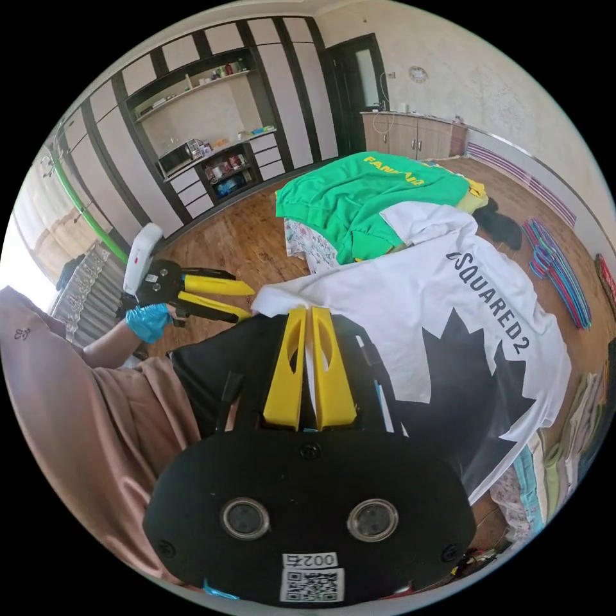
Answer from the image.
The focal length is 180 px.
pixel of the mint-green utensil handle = mint-green utensil handle not found
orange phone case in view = N
